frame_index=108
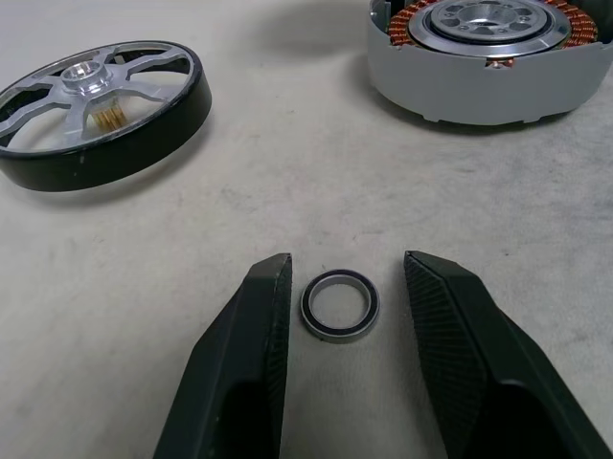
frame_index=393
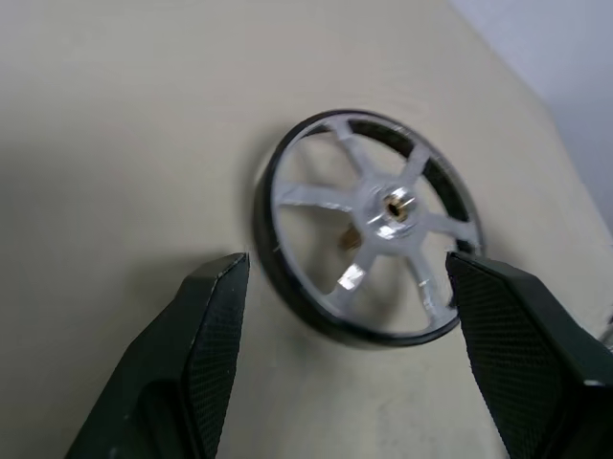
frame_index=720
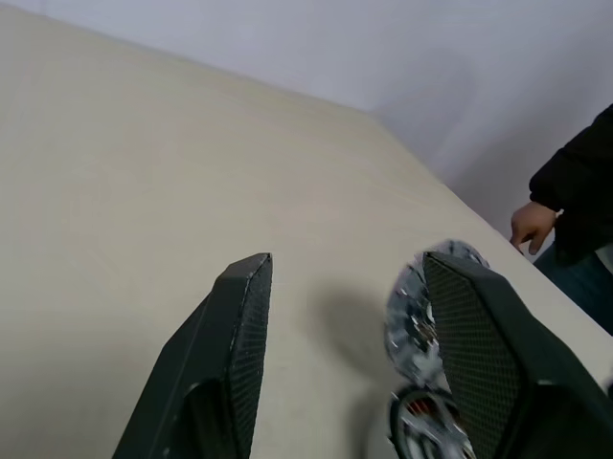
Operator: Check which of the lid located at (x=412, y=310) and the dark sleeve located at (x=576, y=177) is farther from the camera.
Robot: The dark sleeve
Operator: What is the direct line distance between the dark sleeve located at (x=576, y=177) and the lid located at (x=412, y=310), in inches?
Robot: Approximately 35.8 in
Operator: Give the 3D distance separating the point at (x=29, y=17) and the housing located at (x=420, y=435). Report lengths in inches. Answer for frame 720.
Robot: Approximately 24.5 in
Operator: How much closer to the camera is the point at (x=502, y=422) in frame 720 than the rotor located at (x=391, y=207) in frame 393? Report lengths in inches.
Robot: 2.7 in
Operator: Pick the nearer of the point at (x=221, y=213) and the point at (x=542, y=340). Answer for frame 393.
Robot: The point at (x=542, y=340)
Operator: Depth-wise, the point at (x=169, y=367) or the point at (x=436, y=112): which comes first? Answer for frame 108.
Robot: The point at (x=169, y=367)
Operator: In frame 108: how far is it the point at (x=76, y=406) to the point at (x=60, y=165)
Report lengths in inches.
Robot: Approximately 2.9 in
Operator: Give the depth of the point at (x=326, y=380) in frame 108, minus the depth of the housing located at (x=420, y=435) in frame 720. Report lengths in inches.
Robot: -3.9 in
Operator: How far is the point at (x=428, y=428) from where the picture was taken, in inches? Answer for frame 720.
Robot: Approximately 7.4 in
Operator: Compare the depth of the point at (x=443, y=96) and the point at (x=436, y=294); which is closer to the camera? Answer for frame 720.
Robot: The point at (x=436, y=294)
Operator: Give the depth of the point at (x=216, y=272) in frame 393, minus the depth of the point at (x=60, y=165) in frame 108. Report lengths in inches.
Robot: -1.4 in
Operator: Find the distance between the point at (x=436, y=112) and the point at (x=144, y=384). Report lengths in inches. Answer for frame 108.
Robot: Approximately 5.0 in
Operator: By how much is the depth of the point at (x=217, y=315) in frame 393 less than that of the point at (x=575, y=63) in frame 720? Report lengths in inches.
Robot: 33.2 in
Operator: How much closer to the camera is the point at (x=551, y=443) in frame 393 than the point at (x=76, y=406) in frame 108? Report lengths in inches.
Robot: 1.1 in
